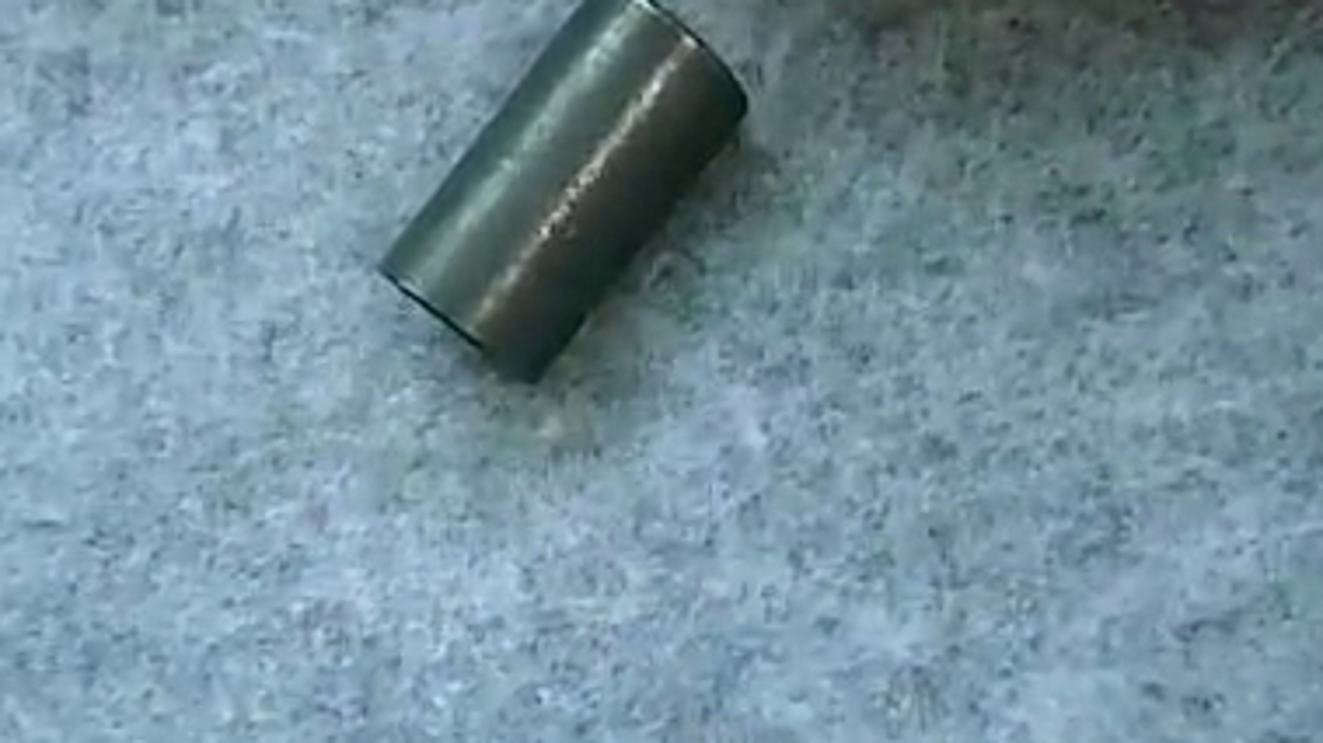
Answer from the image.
How wide must the gripper open to fit around the loose dark sleeve @ (567, 172)? -> approximately 1.7 centimetres
How long is the loose dark sleeve @ (567, 172) in reality? -> approximately 3.3 centimetres
Can you tell how far the loose dark sleeve @ (567, 172) is from the camera? -> approximately 13.8 centimetres
